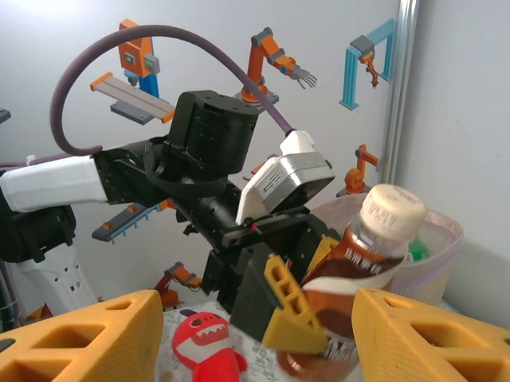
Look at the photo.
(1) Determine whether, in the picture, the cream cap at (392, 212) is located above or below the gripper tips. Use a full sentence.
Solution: The cream cap at (392, 212) appears above the gripper tips in the picture.
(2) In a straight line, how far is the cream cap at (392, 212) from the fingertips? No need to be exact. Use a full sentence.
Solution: Right now, the cream cap at (392, 212) is 0.10 m from the gripper tips.
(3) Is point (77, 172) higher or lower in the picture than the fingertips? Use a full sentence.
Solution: Point (77, 172) is higher in the picture.
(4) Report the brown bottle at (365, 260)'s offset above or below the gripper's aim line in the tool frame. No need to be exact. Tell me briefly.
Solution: The gripper should go 0.04 m down.
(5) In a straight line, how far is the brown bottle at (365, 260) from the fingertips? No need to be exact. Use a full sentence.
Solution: Right now, the brown bottle at (365, 260) is 0.11 m from the gripper tips.
